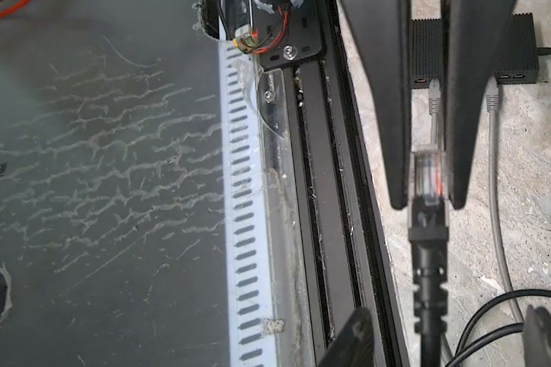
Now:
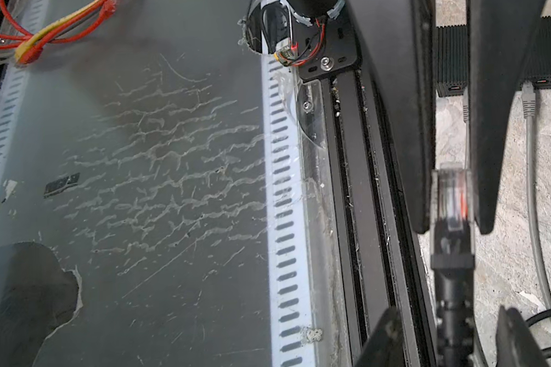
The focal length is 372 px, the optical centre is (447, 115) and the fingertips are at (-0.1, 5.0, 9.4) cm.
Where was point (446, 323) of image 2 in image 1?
[423, 288]
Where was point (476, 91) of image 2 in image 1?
[453, 78]
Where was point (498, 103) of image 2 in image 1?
[473, 90]
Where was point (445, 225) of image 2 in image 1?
[422, 201]
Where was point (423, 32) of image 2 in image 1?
[407, 22]
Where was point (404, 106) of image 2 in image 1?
[387, 90]
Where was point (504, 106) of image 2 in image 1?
[478, 93]
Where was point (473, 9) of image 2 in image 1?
[453, 3]
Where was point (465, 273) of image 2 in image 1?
[440, 244]
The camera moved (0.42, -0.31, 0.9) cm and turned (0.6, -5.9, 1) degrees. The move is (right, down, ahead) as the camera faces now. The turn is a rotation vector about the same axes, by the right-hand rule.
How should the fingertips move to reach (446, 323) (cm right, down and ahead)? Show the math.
In image 1: (423, 288)
Lens distortion: small
With the camera's turn undone = (423, 288) rotated by (-0.6, 5.9, -1) degrees = (464, 293)
Parallax in y = 293 - 323 = -30 px
Pixels from centre = 293 - 115 = 178 px
Depth = (focal length * move down - pixels from centre * move ahead) / parallax = (372 * (-0.31) - 178 * 0.9) / (-30) = (-115.32 - 160.2) / (-30) = -275.52 / (-30) = 9.2 cm
Right of the camera ~ 0.0 cm
Down from the camera ~ 4.8 cm
From the fingertips = (right, down, depth) - fingertips = (0.0, 4.8, 9.2) - (-0.1, 5.0, 9.4) = (0.1, -0.2, -0.2) cm
Between the fingers? yes
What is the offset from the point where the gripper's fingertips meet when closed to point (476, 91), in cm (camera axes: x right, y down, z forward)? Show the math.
In image 1: (453, 78)
Lens distortion: small
With the camera's turn undone = (453, 78) rotated by (-0.6, 5.9, -1) degrees = (491, 81)
Parallax in x = 491 - 476 = 15 px
Pixels from centre = 491 - 447 = 44 px
Depth = (focal length * move right - pixels from centre * move ahead) / parallax = (372 * 0.42 - 44 * 0.9) / 15 = (156.24 - 39.6) / 15 = 116.64 / 15 = 7.8 cm
Right of the camera = (x - centre x) * depth / focal length = (476 - 447) * 7.8 / 372 = 0.6 cm
Down from the camera = (y - centre y) * depth / focal length = (91 - 115) * 7.8 / 372 = -0.5 cm
From the fingertips = (right, down, depth) - fingertips = (0.6, -0.5, 7.8) - (-0.1, 5.0, 9.4) = (0.7, -5.5, -1.6) cm
Between the fingers? no
